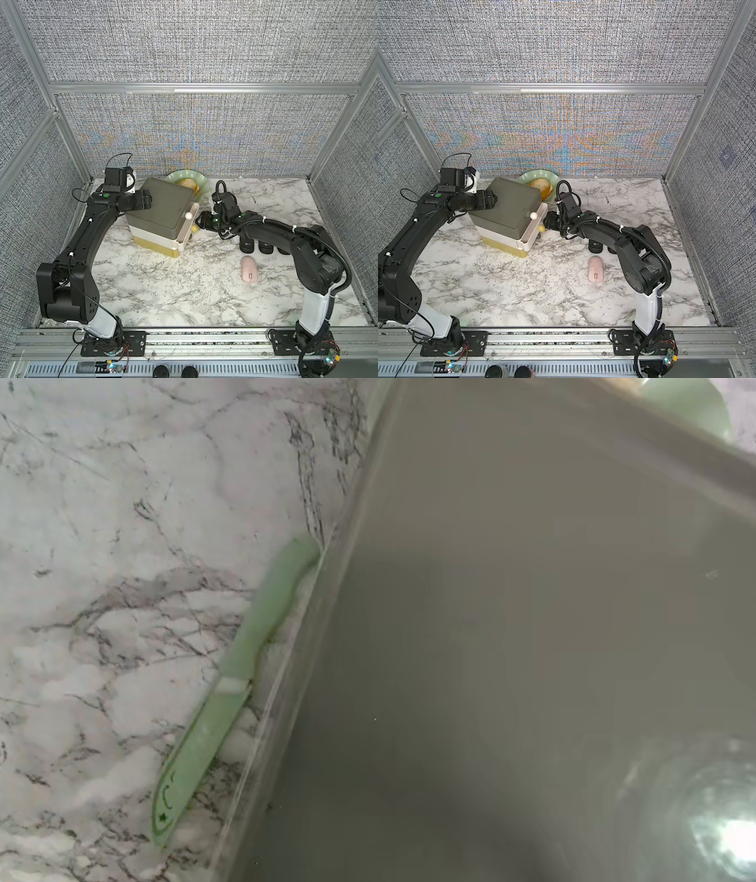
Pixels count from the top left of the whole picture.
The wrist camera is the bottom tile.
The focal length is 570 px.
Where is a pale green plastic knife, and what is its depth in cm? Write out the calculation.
Location: (213, 717)
Edge pixels: (152, 832), (310, 539)
Span in the image = √((310 - 152)² + (832 - 539)²) = 333 px
True span ≈ 16.2 cm
Depth = focal length × true span / span in the image = 570 × 16.2 / 333 = 27.7 cm
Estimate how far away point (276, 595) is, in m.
0.308
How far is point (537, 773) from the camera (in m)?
0.106
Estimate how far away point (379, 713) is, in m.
0.101
